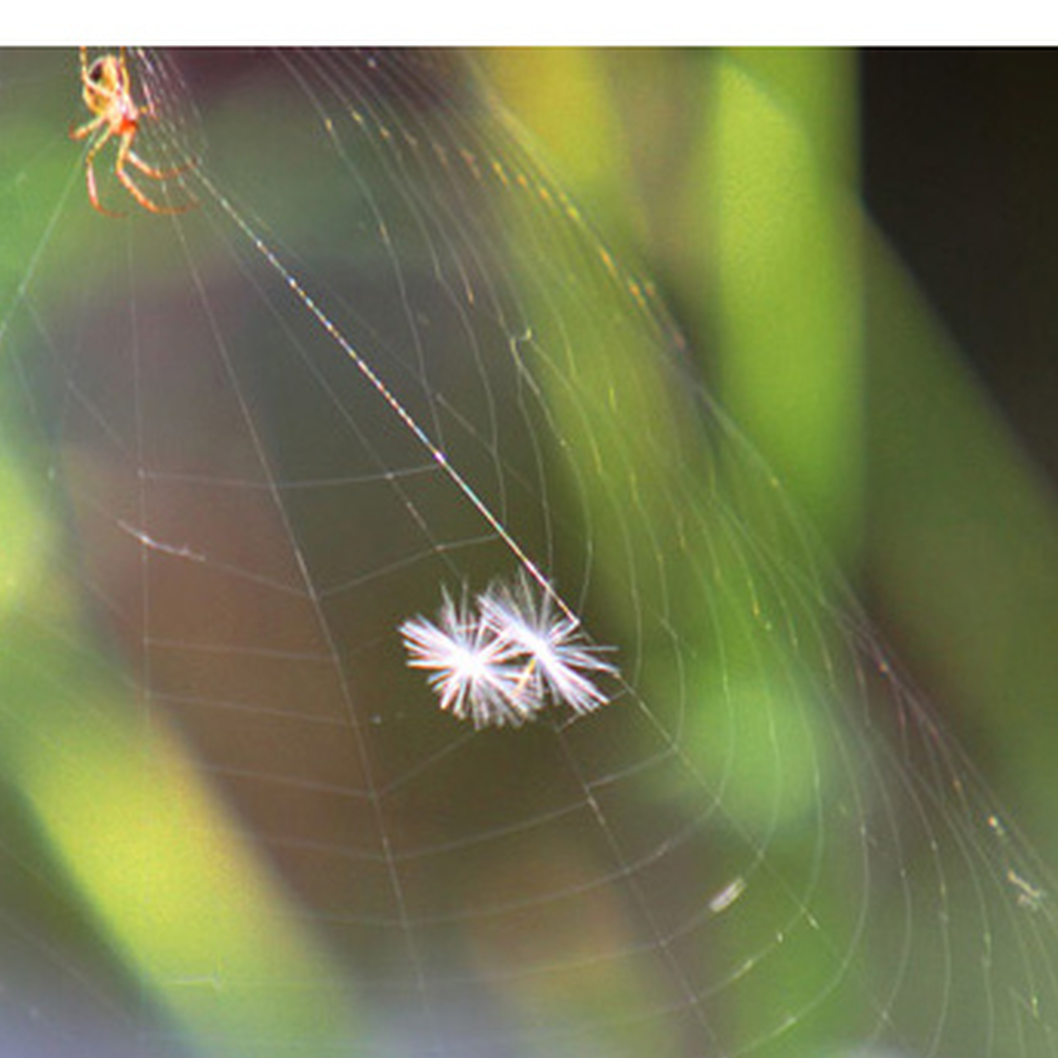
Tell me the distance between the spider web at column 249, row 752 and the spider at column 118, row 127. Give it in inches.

Around 2.0 in

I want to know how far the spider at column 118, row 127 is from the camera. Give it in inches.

Around 3.8 in

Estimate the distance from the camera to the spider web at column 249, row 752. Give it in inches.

Around 4.0 in

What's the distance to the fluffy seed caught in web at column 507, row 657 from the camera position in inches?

Around 3.9 in

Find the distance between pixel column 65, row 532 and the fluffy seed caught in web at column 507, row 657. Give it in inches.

Around 1.4 in

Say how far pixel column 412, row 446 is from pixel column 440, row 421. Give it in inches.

Around 0.1 in

